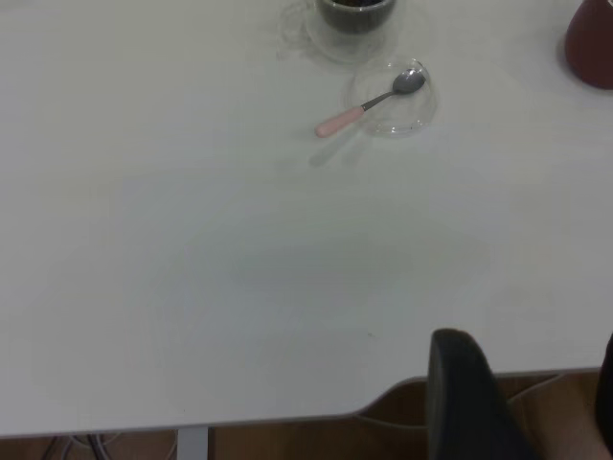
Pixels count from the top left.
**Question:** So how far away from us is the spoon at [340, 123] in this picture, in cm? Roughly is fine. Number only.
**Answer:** 55

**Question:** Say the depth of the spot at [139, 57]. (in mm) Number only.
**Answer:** 594

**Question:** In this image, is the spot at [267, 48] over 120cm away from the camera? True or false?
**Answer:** False

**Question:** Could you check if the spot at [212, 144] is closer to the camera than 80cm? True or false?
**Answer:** True

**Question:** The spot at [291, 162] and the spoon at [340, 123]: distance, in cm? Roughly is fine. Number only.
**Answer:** 6

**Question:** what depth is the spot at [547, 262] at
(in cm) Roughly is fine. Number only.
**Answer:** 50

